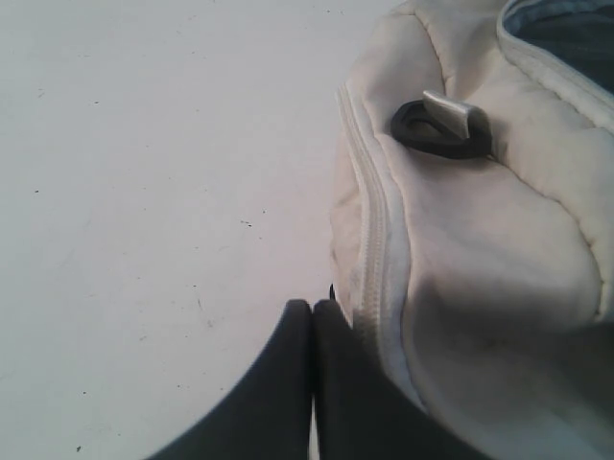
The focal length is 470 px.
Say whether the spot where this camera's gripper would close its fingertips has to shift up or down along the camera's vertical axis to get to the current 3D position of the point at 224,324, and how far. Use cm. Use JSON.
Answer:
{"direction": "down", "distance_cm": 3.4}

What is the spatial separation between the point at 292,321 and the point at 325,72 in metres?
0.432

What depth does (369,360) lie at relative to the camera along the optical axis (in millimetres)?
87

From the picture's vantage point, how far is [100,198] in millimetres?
345

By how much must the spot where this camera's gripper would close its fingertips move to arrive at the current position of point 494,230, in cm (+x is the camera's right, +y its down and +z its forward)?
(5.5, -2.5, 2.3)

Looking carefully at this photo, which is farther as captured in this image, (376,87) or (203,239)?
(203,239)

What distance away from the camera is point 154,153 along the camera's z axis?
0.387 m

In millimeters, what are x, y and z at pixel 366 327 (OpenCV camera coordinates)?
(16, 30, 120)

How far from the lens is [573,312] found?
4.64 inches

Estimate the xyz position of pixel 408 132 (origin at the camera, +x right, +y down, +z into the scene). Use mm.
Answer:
(42, -31, 191)

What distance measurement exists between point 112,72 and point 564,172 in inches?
17.62

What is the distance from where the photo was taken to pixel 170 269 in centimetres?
29.8

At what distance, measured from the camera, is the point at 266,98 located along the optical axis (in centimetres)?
45.7

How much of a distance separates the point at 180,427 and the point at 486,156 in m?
0.186

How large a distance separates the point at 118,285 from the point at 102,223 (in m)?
0.059

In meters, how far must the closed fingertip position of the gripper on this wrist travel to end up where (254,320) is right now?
0.159

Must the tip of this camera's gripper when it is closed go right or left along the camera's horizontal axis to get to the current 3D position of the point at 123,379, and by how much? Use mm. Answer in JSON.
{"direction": "left", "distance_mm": 95}

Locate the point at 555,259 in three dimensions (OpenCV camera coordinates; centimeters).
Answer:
(6.5, 1.3, 12.4)

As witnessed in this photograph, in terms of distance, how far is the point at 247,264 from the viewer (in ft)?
0.997

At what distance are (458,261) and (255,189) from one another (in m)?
0.247

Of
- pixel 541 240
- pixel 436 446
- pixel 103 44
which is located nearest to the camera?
pixel 436 446

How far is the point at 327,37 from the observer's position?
0.555 m

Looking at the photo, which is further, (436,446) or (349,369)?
(349,369)

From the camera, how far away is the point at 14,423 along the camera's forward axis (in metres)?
0.227

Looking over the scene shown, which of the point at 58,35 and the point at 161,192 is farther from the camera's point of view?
the point at 58,35

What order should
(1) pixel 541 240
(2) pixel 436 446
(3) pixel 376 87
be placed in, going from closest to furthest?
(2) pixel 436 446, (1) pixel 541 240, (3) pixel 376 87

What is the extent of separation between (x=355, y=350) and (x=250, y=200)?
26.6cm
